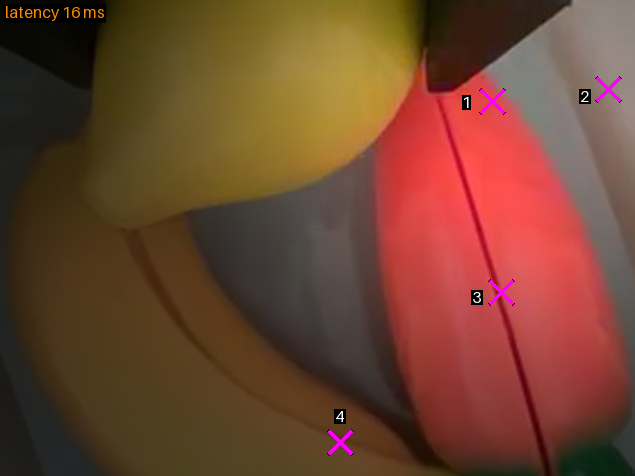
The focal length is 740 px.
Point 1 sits 0.117 meters from the camera.
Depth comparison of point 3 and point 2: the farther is point 2.
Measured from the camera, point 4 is 0.116 meters away.
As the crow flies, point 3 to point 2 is 0.048 meters.
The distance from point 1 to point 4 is 0.059 meters.
